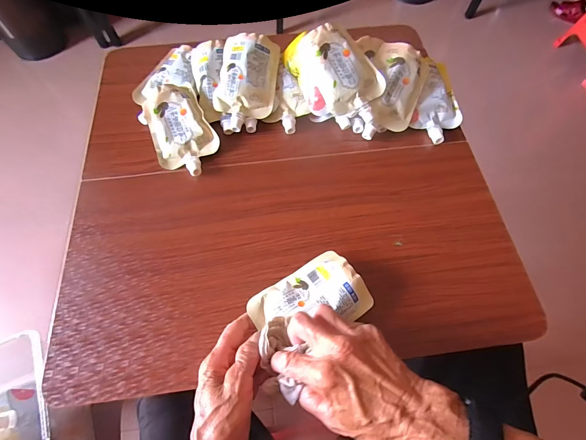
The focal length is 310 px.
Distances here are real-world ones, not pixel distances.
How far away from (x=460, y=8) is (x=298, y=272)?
6.370 feet

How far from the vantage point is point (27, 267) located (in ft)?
4.341

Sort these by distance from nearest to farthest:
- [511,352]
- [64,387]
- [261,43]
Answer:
[64,387] → [511,352] → [261,43]

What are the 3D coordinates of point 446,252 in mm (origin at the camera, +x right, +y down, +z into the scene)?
(199, 42, 402)

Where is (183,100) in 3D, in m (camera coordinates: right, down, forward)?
(-0.166, -0.182, 0.470)

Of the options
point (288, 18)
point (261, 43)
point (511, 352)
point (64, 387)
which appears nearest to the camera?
point (64, 387)

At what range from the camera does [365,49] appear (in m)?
0.489

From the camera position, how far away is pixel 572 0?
1.544 m

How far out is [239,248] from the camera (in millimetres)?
403

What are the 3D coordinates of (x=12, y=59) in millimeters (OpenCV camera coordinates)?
(-1385, -790, 1528)

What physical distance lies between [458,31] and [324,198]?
1815mm

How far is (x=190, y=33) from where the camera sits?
1674 mm

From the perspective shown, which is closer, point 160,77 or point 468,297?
point 468,297

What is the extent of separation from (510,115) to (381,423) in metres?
2.052

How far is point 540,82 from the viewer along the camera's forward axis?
62.48 inches

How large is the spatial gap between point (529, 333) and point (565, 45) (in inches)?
70.70

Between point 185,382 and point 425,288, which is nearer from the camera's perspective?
point 185,382

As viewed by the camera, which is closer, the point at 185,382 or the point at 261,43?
the point at 185,382

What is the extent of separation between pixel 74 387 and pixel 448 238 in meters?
0.474

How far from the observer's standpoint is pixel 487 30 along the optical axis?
1.635 m

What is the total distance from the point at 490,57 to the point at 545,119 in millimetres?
445

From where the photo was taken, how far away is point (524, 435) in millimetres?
223

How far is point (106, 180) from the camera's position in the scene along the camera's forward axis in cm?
44.3
